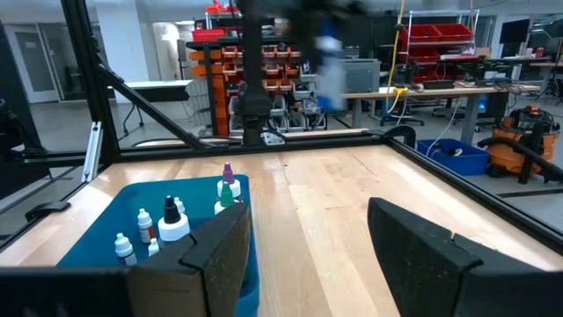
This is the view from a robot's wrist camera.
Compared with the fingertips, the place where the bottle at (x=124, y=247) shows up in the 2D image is lower.
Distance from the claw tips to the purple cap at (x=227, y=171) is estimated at 0.241 metres.
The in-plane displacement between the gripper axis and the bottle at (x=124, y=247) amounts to 0.195 metres left and 0.157 metres down.
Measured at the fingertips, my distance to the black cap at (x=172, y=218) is 0.193 metres.
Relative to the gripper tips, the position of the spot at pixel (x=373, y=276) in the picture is lower.
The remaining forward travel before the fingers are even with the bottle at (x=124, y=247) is 0.178 metres.
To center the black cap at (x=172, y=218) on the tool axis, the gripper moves 0.112 metres left and 0.087 metres down.
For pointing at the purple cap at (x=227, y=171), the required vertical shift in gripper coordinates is down.
